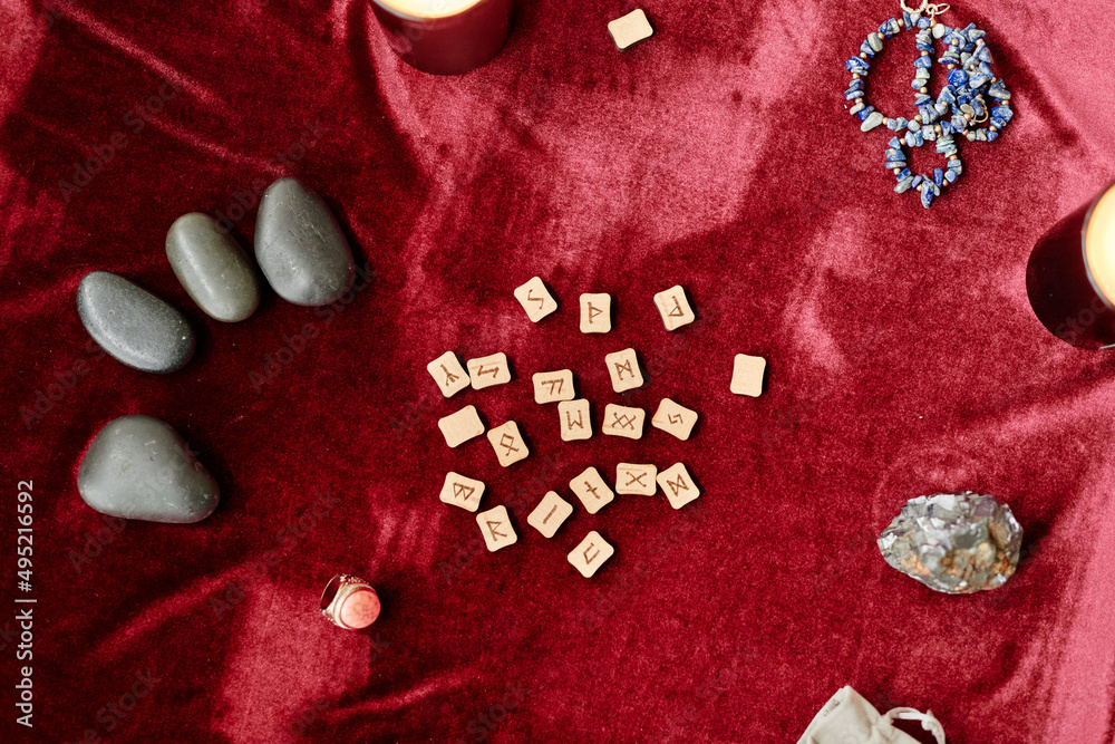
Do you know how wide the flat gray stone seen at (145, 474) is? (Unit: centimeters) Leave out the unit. 6.8
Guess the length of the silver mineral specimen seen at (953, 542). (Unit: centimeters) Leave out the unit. 6.8
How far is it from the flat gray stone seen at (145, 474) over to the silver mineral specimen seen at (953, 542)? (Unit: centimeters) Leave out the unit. 38.9
